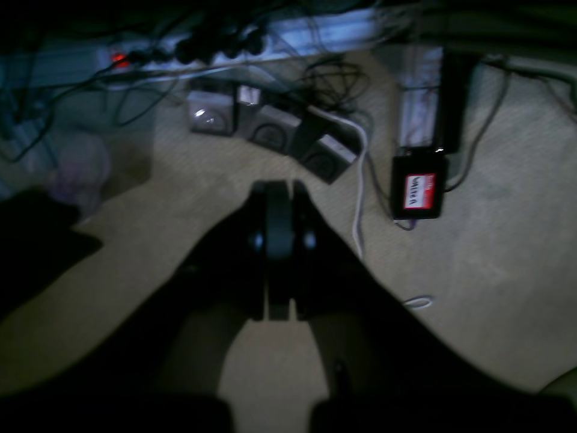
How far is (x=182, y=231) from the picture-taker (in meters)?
0.906

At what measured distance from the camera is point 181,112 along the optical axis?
0.743 meters

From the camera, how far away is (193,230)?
0.901 metres

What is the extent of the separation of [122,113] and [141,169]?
0.142 meters

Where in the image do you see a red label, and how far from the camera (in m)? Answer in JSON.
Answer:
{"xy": [419, 192], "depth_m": 0.721}

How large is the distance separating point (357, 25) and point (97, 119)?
609 millimetres

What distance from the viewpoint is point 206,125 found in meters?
0.739

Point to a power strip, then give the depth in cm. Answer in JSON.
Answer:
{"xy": [221, 44], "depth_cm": 58.6}

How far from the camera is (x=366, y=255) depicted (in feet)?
2.988

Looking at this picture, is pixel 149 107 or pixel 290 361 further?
pixel 290 361

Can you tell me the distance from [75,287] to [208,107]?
2.561ft

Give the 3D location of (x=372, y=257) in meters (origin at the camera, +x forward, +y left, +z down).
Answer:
(0.911, -0.231, 0.112)

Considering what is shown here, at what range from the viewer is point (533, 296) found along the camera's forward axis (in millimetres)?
927

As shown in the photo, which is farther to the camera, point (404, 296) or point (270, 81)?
point (404, 296)

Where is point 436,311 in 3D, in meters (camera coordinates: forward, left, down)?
(0.977, -0.434, 0.280)

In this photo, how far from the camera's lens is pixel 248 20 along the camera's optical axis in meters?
0.579

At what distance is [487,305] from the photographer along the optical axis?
95.2cm

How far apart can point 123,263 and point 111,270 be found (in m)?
0.060
